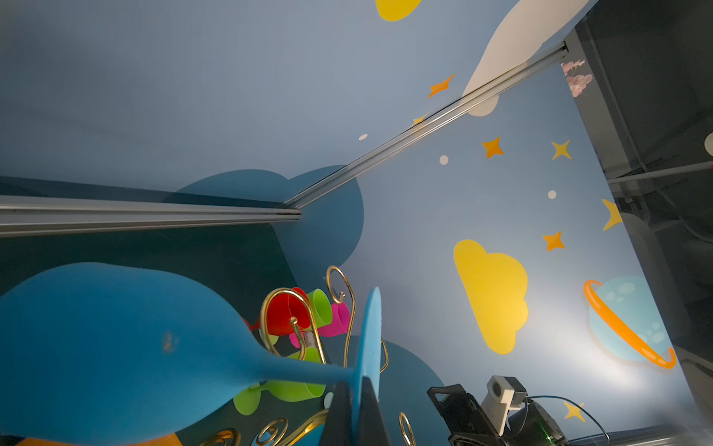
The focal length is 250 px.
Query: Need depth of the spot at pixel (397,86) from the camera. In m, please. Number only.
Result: 0.424
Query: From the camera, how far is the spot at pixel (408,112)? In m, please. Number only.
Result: 0.585
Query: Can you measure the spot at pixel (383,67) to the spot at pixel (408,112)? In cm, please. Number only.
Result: 25.2
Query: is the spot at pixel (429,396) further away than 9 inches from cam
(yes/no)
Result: Yes.
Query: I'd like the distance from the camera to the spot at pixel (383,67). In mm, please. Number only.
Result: 355
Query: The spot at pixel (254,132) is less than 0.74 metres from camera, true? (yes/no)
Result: Yes.
